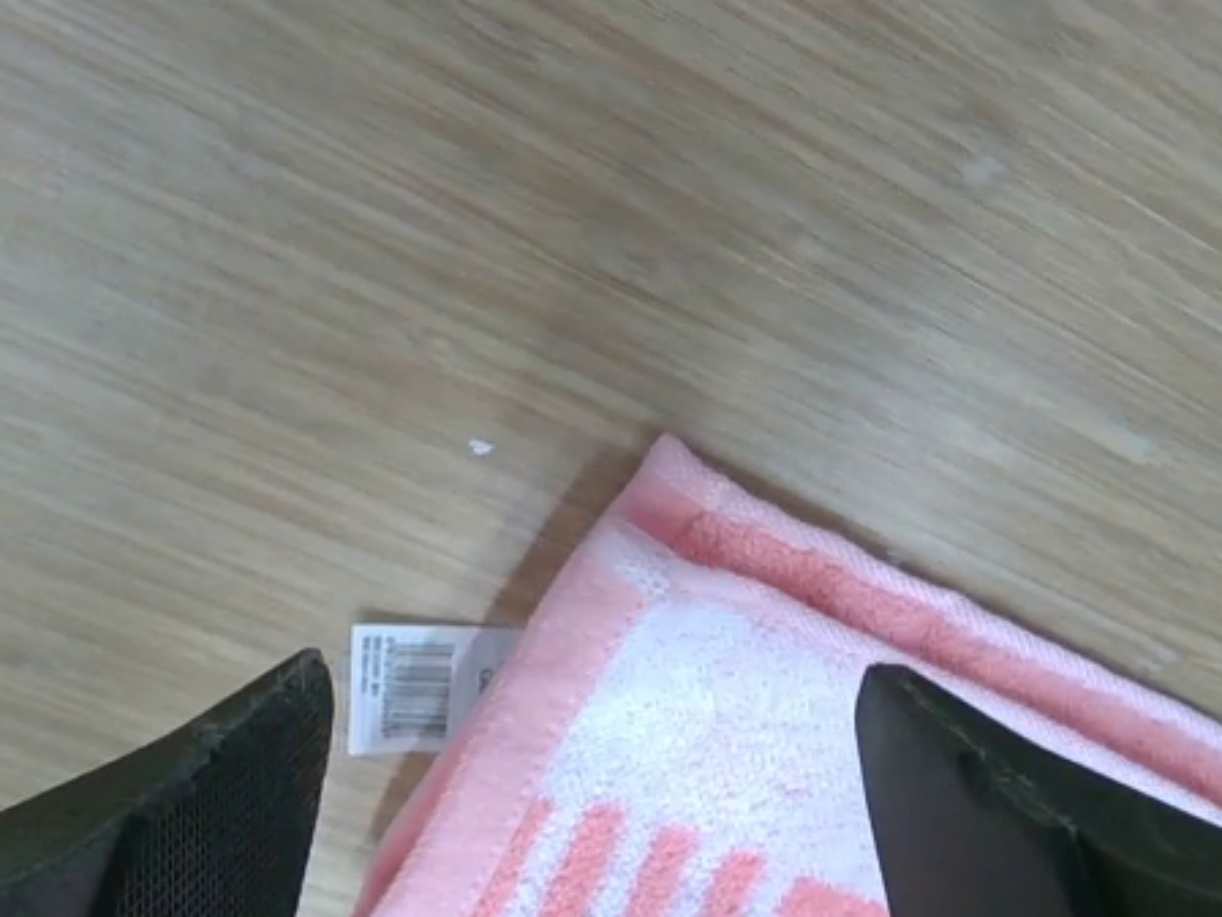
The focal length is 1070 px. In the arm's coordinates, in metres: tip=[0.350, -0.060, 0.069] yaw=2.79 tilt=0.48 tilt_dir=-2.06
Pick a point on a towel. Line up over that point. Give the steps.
Towel: at (630, 855)
Going straight down, the gripper lands at: (589, 559)
Offset right in the picture ~ 0.008 m
Offset up in the picture ~ -0.069 m
Picture right, in the arm's axes = (cos(yaw), sin(yaw)) = (cos(2.79), sin(2.79)) = (-0.939, 0.344)
Picture up, in the arm's axes = (-sin(yaw), cos(yaw)) = (-0.344, -0.939)
Move = offset right * picture right + offset up * picture up = 0.008 * (-0.939, 0.344) + (-0.069) * (-0.344, -0.939) = (0.016, 0.068) m
New position = tip + move = (0.350, -0.060) + (0.016, 0.068) = (0.366, 0.008) m
Length of the move = sqrt(0.016**2 + 0.068**2) = 0.070 m
Already lined up (within 0.02 m)? 0.070 >= 0.02, so no
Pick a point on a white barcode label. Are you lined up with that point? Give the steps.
White barcode label: at (417, 678)
Going straight down, the gripper lands at: (589, 559)
Offset right in the picture ~ -0.033 m
Offset up in the picture ~ -0.030 m
Picture right, in the arm's axes = (cos(yaw), sin(yaw)) = (cos(2.79), sin(2.79)) = (-0.939, 0.344)
Picture up, in the arm's axes = (-sin(yaw), cos(yaw)) = (-0.344, -0.939)
Move = offset right * picture right + offset up * picture up = -0.033 * (-0.939, 0.344) + (-0.030) * (-0.344, -0.939) = (0.041, 0.017) m
New position = tip + move = (0.350, -0.060) + (0.041, 0.017) = (0.391, -0.043) m
Length of the move = sqrt(0.041**2 + 0.017**2) = 0.044 m
Lined up (within 0.02 m)? 0.044 >= 0.02, so no
